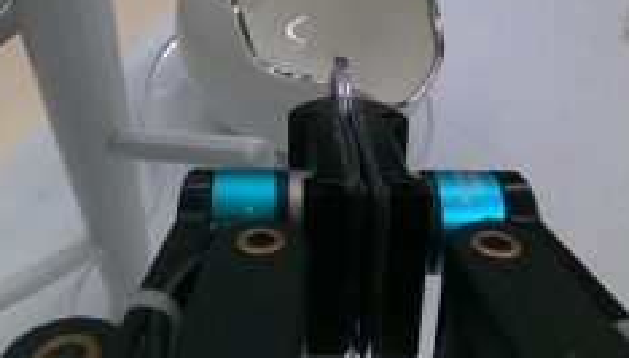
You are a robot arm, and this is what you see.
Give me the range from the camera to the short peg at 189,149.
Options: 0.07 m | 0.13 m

0.13 m

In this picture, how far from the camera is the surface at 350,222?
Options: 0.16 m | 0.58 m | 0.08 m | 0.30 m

0.08 m

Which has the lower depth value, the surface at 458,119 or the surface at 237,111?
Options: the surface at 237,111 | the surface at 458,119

the surface at 237,111

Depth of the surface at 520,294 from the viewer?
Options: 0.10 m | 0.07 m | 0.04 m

0.07 m

